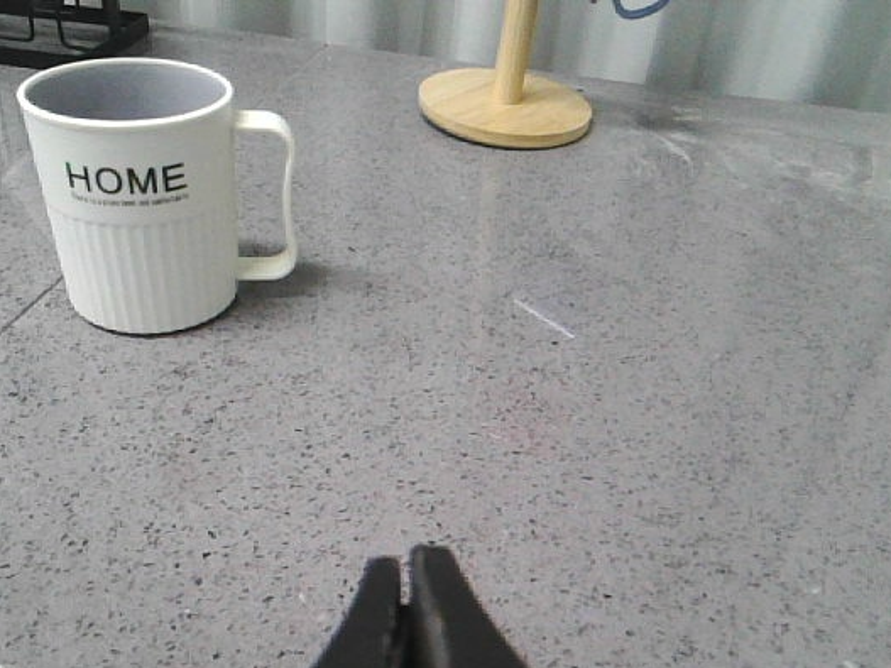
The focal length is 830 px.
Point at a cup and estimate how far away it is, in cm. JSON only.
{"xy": [132, 134], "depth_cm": 30.7}
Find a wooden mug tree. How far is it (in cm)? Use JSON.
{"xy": [504, 105], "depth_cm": 59.9}
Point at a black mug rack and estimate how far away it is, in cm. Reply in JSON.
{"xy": [7, 32], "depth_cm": 68.2}
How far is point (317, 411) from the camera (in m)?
0.330
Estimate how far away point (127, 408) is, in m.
0.324
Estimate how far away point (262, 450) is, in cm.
31.0
